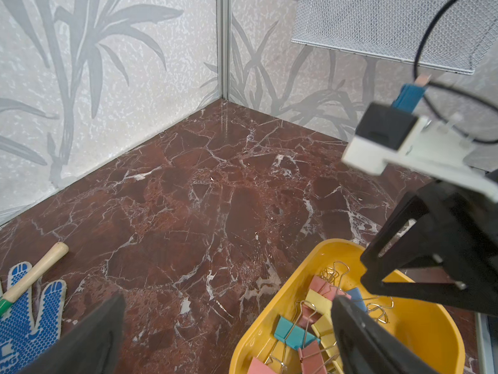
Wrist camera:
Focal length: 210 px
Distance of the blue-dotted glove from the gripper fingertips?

34.1 cm

